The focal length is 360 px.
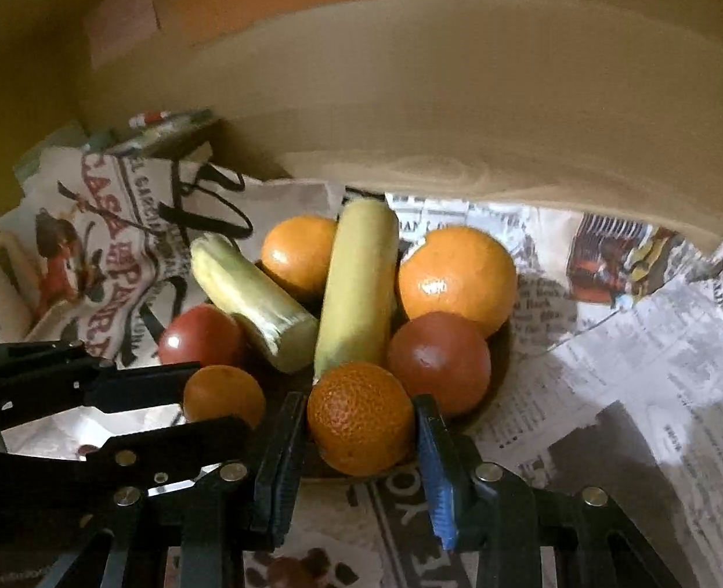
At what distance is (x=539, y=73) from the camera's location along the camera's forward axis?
0.641 feet

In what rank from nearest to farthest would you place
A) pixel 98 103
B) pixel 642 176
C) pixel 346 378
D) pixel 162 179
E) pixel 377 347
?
pixel 346 378 < pixel 377 347 < pixel 642 176 < pixel 162 179 < pixel 98 103

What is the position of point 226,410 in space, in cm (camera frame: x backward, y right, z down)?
(-12.7, -5.2, 4.4)

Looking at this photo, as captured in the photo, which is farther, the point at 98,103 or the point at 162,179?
the point at 98,103

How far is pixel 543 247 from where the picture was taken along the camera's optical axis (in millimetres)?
262

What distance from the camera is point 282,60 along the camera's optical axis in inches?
10.08

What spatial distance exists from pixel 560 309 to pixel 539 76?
0.166m

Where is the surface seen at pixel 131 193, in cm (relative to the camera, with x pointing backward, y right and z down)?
(-25.1, -19.4, -8.8)

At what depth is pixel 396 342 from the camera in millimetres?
152

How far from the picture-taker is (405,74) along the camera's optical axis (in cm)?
23.5

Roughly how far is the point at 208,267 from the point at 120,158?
142mm

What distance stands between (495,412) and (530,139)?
19.8 cm

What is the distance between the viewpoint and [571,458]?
0.136m

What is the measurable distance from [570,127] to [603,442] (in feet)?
0.694

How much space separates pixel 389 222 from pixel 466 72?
0.137m

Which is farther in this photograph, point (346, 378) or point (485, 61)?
point (485, 61)

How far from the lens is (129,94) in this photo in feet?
1.045

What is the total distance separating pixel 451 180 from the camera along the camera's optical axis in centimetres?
28.2

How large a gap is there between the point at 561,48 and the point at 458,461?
259mm

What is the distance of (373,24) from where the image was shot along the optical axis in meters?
0.214

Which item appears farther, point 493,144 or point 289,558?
point 493,144

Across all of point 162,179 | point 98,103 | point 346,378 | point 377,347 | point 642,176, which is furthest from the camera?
point 98,103

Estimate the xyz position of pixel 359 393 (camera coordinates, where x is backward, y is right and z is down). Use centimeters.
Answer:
(-10.3, -0.1, 2.9)
